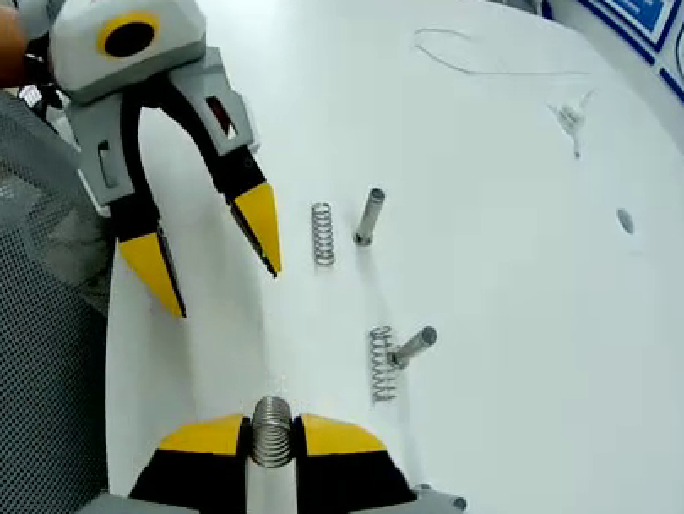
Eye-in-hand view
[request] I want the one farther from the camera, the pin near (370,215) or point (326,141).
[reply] Point (326,141).
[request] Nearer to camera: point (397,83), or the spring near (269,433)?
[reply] The spring near (269,433).
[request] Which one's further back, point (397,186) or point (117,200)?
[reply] Point (397,186).
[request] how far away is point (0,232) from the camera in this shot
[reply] 16 centimeters.
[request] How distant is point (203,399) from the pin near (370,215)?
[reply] 18 centimeters.
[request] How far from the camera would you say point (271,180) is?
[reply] 31 centimeters.
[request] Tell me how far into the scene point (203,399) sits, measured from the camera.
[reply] 21 centimeters.
